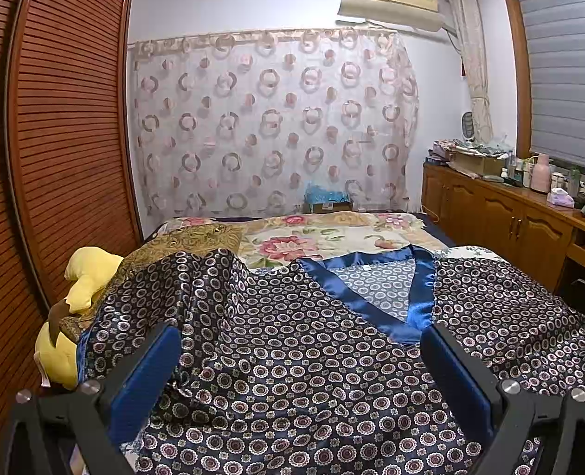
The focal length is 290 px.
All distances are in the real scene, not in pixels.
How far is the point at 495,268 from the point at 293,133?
1.888m

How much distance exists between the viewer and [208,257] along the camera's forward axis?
38.8 centimetres

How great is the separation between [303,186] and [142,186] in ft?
4.351

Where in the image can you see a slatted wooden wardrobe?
[26, 167]

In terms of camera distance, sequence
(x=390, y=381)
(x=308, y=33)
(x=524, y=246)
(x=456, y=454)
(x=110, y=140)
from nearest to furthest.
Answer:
(x=456, y=454), (x=390, y=381), (x=110, y=140), (x=524, y=246), (x=308, y=33)

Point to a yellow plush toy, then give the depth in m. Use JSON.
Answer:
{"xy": [82, 274], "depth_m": 0.522}

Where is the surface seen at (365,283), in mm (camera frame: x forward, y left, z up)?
(433, -114, -72)

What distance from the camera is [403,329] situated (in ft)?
1.065

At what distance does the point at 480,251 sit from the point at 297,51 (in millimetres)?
1991

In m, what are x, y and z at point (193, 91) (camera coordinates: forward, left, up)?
(1.881, 0.758, 1.113)

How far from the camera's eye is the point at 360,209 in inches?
89.98

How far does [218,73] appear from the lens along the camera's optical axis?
1.854 m

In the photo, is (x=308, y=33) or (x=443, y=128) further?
(x=443, y=128)

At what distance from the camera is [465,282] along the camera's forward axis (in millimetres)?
402

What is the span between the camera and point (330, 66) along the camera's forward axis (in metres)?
1.897

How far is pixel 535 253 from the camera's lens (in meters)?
1.074

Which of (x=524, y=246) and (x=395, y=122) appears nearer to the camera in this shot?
(x=524, y=246)

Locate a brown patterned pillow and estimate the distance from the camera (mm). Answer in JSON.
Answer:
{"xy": [184, 242], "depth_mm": 454}

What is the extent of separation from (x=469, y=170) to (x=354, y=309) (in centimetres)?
179.8

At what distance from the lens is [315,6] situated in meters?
1.689
